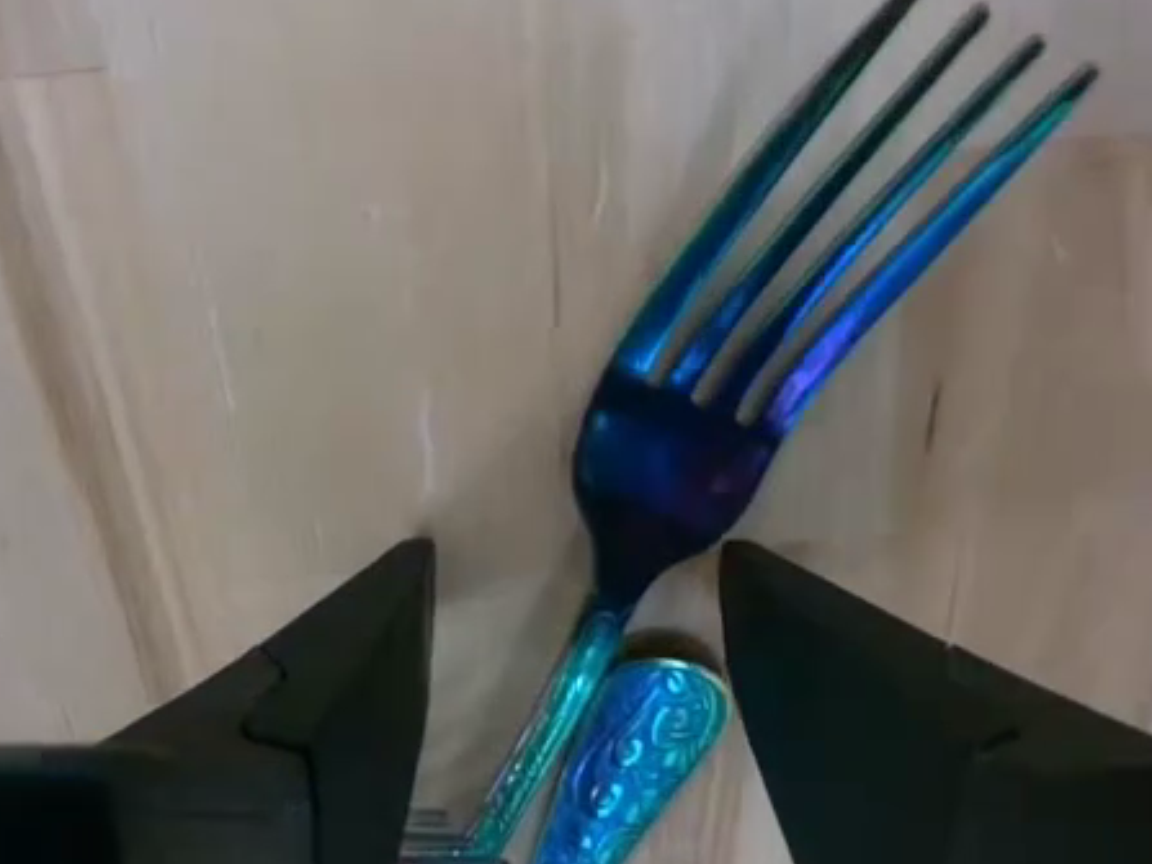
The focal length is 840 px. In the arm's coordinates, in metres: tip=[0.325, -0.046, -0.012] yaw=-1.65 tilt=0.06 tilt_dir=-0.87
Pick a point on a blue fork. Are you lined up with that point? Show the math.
Blue fork: at (681, 437)
Spot straight below the gripper: (579, 573)
Error right in the picture ~ 0.010 m
Error up in the picture ~ 0.020 m
Picture right, in the arm's axes = (cos(yaw), sin(yaw)) = (cos(-1.65), sin(-1.65)) = (-0.079, -0.997)
Picture up, in the arm's axes = (-sin(yaw), cos(yaw)) = (0.997, -0.079)
Move = error right * picture right + error up * picture up = 0.010 * (-0.079, -0.997) + 0.020 * (0.997, -0.079) = (0.019, -0.012) m
Target = tip + move = (0.325, -0.046) + (0.019, -0.012) = (0.344, -0.058) m
Distance to move = sqrt(0.019**2 + (-0.012)**2) = 0.022 m
Lined up (within 0.02 m)? 0.022 >= 0.02, so no
